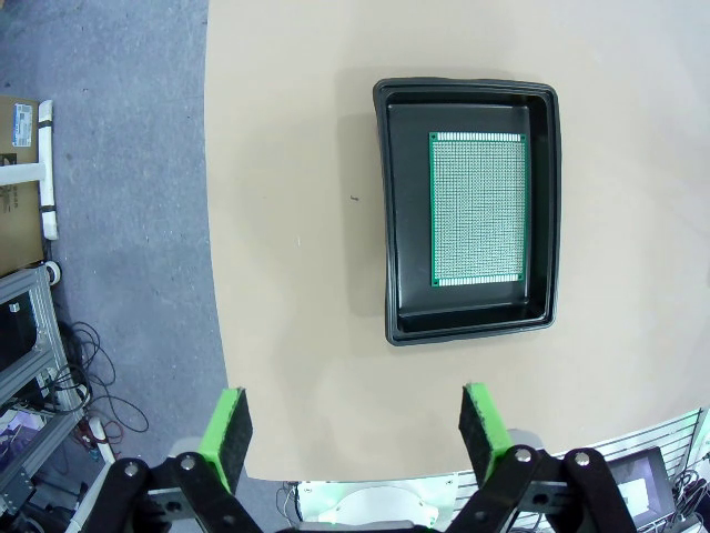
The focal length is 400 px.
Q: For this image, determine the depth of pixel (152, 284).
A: Somewhere near 118.6 centimeters.
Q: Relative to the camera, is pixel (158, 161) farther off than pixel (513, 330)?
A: Yes.
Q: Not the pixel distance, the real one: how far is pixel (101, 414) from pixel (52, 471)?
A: They're about 68.9 centimeters apart.
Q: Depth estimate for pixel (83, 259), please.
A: Roughly 115.2 centimeters.
